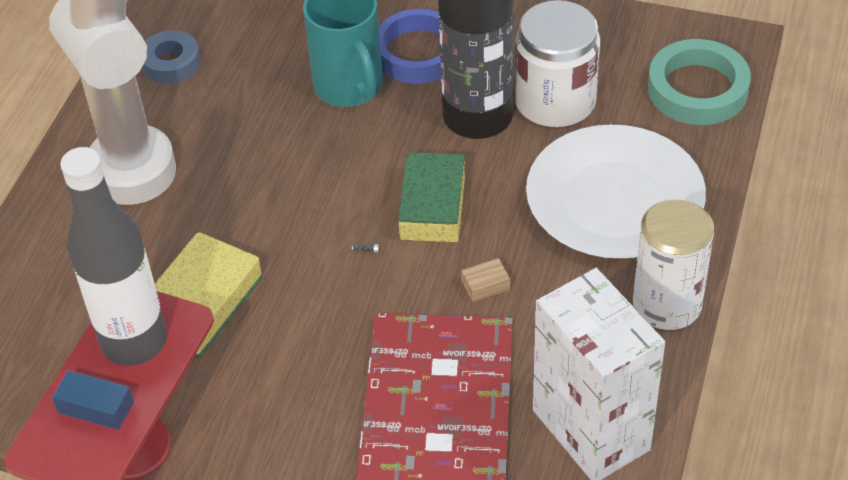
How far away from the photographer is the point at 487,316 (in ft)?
5.00

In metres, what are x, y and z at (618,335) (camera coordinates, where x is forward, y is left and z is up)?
(1.299, -0.160, -0.079)

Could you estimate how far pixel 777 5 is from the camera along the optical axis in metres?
2.86

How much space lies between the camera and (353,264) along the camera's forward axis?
157.3 cm

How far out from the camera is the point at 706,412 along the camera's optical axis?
90.90 inches

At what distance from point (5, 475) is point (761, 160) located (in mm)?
1305

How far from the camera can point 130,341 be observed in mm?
1352

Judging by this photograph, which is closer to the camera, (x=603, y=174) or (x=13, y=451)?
(x=13, y=451)

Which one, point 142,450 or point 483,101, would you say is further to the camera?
point 483,101

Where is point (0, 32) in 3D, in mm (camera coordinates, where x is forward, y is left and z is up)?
(2895, 777, 381)

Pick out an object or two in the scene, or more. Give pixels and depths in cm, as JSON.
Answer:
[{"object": "plate", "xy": [608, 186], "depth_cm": 162.1}, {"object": "block", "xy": [93, 400], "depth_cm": 132.8}]

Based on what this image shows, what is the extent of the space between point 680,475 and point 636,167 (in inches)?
14.46

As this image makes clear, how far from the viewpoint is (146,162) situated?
1.62m

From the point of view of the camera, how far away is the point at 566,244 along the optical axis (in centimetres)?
155.4

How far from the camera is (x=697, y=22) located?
5.840 feet

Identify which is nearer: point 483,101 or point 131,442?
point 131,442

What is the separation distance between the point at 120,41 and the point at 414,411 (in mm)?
442

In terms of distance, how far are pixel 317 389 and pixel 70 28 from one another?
0.41 m
